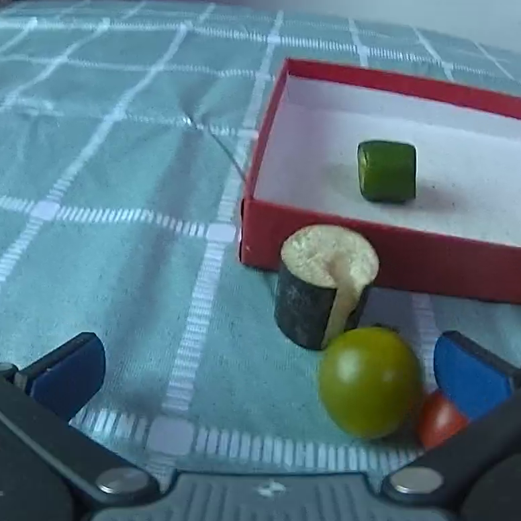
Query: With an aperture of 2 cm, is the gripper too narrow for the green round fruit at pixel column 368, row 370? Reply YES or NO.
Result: YES.
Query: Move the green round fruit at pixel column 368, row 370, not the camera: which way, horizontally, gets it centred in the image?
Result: Left.
